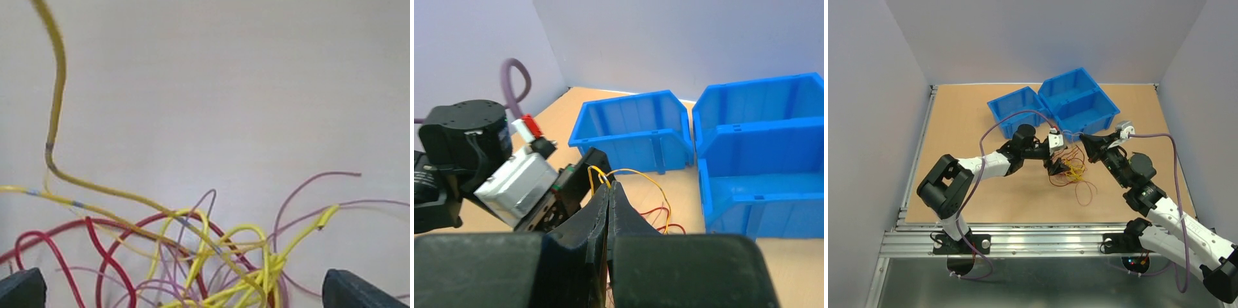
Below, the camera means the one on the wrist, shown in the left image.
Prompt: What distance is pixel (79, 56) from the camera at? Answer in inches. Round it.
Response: 16

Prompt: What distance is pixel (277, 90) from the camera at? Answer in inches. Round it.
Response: 15

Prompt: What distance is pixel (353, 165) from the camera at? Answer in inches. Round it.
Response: 13

